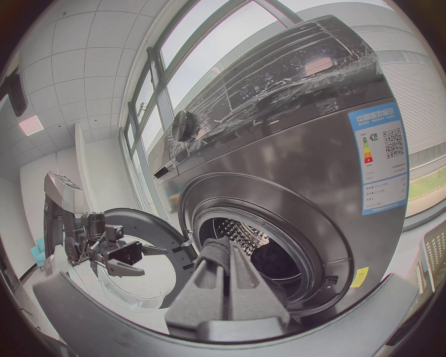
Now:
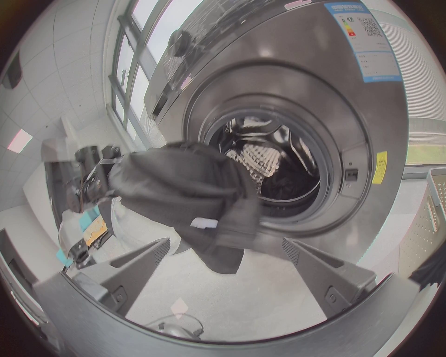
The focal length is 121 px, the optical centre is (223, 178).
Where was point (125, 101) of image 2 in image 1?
[137, 131]
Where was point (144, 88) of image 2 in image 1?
[156, 128]
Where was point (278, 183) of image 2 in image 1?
[267, 258]
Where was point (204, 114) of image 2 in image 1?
[200, 200]
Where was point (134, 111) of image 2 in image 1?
[143, 144]
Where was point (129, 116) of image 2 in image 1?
[137, 147]
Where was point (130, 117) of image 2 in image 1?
[138, 147]
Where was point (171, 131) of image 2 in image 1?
[168, 198]
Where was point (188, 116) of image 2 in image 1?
[185, 194]
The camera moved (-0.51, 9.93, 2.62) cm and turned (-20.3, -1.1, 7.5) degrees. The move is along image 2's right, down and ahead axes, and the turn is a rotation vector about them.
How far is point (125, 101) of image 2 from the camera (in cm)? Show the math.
In image 1: (137, 131)
Lens distortion: too large to triangulate
Depth by eye ≈ 175.9 cm
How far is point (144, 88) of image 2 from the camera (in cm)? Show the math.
In image 1: (156, 128)
Lens distortion: too large to triangulate
Depth by eye ≈ 126.3 cm
